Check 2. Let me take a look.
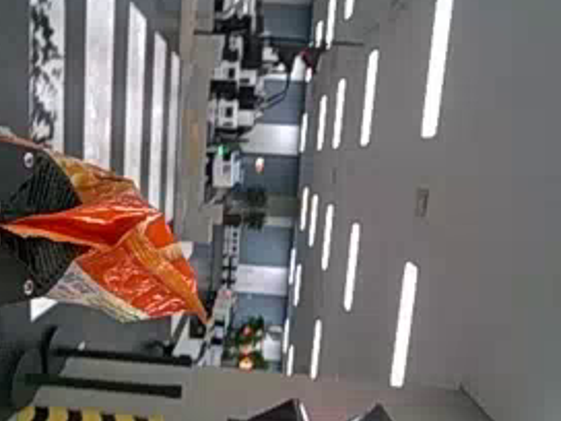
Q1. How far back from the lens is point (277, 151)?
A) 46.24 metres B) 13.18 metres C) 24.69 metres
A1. B

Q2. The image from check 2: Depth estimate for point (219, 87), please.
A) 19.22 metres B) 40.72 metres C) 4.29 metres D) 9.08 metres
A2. D

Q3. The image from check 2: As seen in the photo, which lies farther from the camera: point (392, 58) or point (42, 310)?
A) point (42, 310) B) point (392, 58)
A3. B

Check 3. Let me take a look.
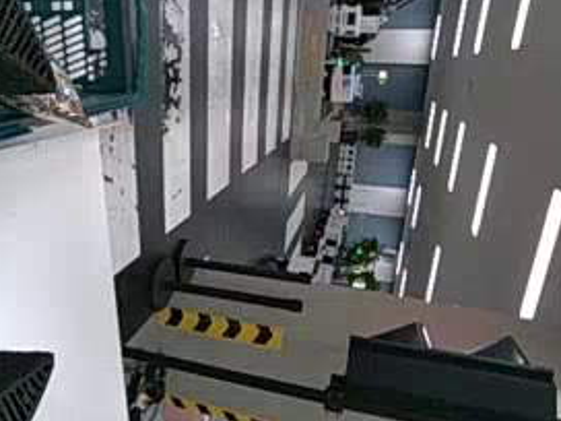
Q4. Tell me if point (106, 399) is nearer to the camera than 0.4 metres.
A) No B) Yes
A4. A

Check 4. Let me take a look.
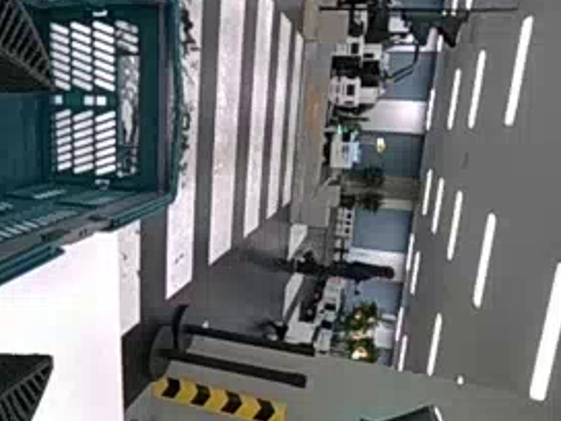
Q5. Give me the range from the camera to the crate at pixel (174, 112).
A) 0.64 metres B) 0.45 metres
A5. B

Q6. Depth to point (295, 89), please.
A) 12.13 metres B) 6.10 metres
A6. B

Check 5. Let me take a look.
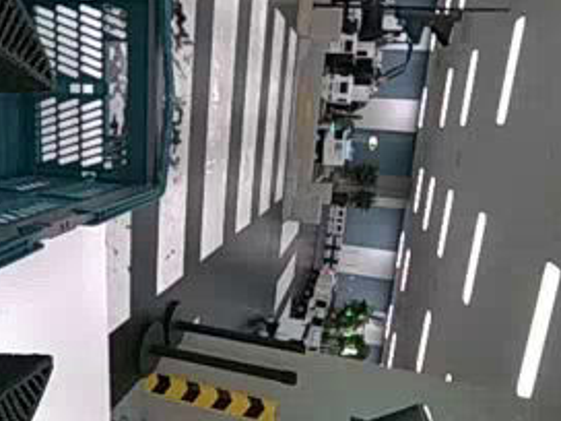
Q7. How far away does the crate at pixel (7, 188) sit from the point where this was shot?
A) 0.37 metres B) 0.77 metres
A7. A

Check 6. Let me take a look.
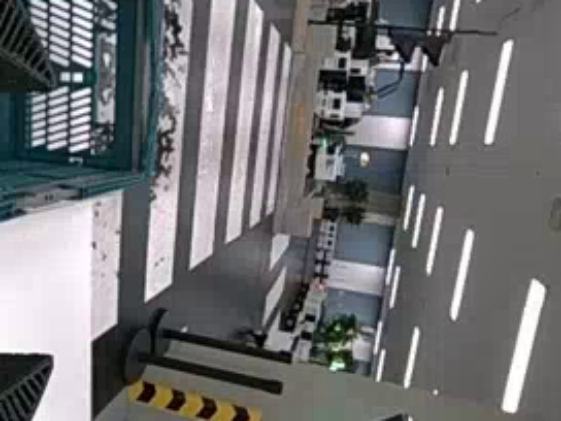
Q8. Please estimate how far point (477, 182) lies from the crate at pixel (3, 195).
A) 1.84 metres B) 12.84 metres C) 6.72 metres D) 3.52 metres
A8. C

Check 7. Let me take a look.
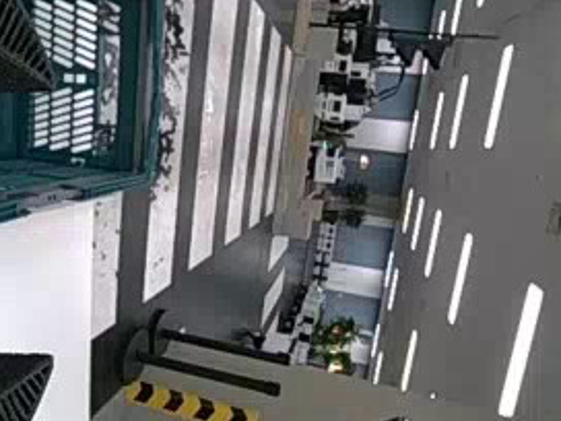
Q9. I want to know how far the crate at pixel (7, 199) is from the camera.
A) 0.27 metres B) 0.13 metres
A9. A

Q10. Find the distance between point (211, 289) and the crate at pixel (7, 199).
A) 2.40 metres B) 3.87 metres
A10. B

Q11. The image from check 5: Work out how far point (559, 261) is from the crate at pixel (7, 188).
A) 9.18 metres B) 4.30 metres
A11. B

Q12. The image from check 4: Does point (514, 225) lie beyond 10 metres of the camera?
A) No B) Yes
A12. A

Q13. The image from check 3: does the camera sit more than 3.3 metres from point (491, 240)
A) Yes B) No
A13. A

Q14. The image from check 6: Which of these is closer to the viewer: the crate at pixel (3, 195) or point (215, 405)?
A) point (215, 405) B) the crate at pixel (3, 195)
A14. B

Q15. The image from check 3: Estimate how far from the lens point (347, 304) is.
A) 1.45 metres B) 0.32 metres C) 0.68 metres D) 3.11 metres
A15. D

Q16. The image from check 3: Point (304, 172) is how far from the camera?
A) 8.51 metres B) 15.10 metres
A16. A

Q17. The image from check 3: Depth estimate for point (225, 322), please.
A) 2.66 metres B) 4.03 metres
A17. A

